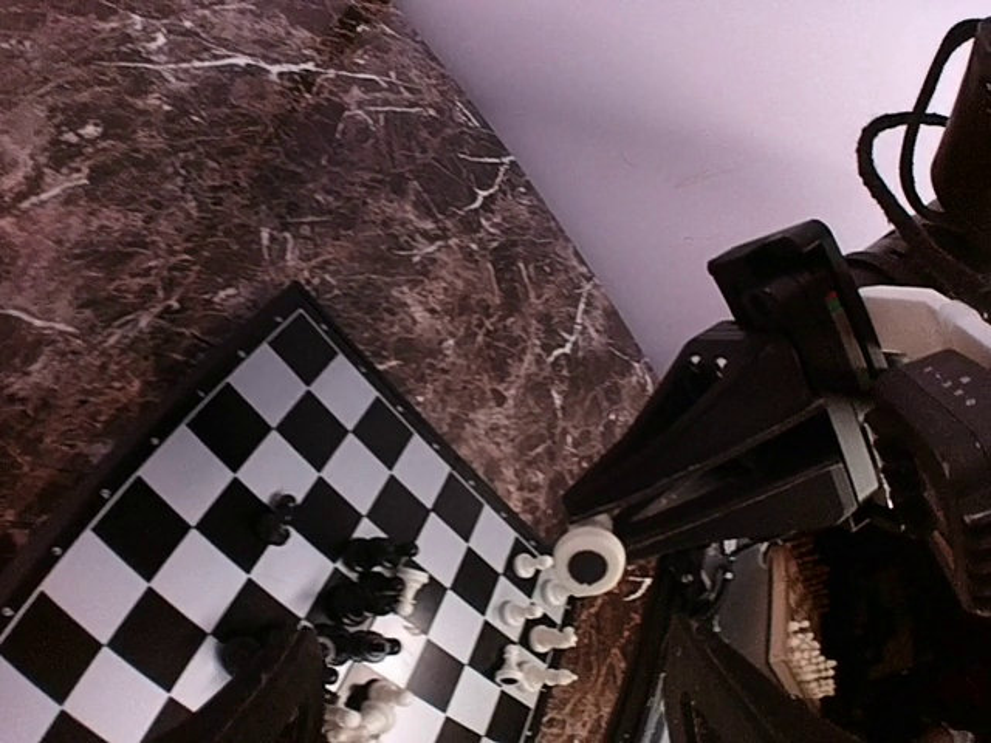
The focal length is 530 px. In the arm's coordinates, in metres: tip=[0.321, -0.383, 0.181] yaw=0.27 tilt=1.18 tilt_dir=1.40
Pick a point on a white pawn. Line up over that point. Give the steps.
White pawn: pixel (524, 564)
Going straight down, the gripper lands at: (236, 649)
Offset right in the picture: about 0.175 m
Offset up in the picture: about 0.067 m
Picture right, in the arm's axes = (cos(yaw), sin(yaw)) = (cos(0.27), sin(0.27)) = (0.964, 0.267)
Picture up, in the arm's axes = (-sin(yaw), cos(yaw)) = (-0.267, 0.964)
Move = offset right * picture right + offset up * picture up = 0.175 * (0.964, 0.267) + 0.067 * (-0.267, 0.964) = (0.151, 0.111) m
Goal = tip + move = (0.321, -0.383) + (0.151, 0.111) = (0.472, -0.272) m
Distance to move = sqrt(0.151^2 + 0.111^2) = 0.187 m
Lined up before moving (within 0.02 m)? 0.187 >= 0.02, so no
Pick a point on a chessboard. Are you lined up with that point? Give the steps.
Chessboard: pixel (118, 612)
Going straight down, the gripper lands at: (236, 649)
Offset right in the picture: about -0.048 m
Offset up in the picture: about 0.005 m
Picture right, in the arm's axes = (cos(yaw), sin(yaw)) = (cos(0.27), sin(0.27)) = (0.964, 0.267)
Picture up, in the arm's axes = (-sin(yaw), cos(yaw)) = (-0.267, 0.964)
Move = offset right * picture right + offset up * picture up = -0.048 * (0.964, 0.267) + 0.005 * (-0.267, 0.964) = (-0.048, -0.008) m
Goal = tip + move = (0.321, -0.383) + (-0.048, -0.008) = (0.273, -0.391) m
Distance to move = sqrt((-0.048)^2 + (-0.008)^2) = 0.049 m
Lined up (within 0.02 m)? 0.049 >= 0.02, so no
